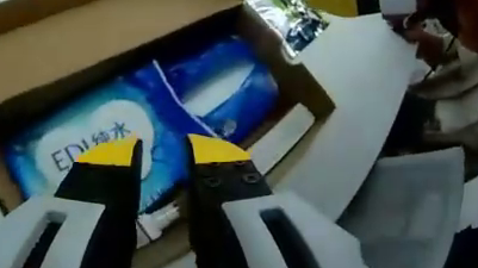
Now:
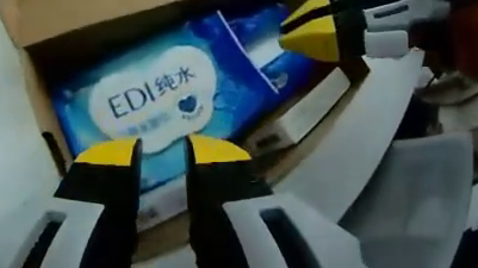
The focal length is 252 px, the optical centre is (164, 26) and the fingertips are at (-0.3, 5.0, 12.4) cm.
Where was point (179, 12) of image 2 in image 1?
[115, 64]
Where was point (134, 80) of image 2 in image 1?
[72, 136]
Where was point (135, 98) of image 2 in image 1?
[75, 153]
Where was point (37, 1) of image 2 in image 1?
out of view
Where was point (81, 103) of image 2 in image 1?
[30, 156]
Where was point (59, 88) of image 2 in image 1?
[9, 143]
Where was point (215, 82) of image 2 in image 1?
[152, 135]
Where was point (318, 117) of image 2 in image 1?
[280, 155]
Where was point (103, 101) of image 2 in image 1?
[47, 156]
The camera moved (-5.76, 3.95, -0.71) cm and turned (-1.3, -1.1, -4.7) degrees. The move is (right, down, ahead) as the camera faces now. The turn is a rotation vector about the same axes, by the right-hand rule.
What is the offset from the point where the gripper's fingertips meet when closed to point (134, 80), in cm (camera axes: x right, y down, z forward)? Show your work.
Match in image 1: (72, 136)
Lens distortion: too large to triangulate
Depth by eye ≈ 20.3 cm
Right of the camera = (x - centre x) · depth / focal length = (134 - 164) · 20.3 / 252 = -2.4 cm
Down from the camera = (y - centre y) · depth / focal length = (80 - 26) · 20.3 / 252 = 4.4 cm
From the fingertips = (right, down, depth) - fingertips = (-2.4, 4.4, 20.3) - (-0.3, 5.0, 12.4) = (-2.1, -0.6, 7.9) cm
Between the fingers? no
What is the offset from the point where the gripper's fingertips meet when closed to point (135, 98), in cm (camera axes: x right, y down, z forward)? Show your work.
Match in image 1: (75, 153)
Lens distortion: too large to triangulate
Depth by eye ≈ 19.7 cm
Right of the camera ≈ -2.4 cm
Down from the camera ≈ 5.8 cm
From the fingertips = (right, down, depth) - fingertips = (-2.4, 5.8, 19.7) - (-0.3, 5.0, 12.4) = (-2.1, 0.8, 7.3) cm
Between the fingers? no
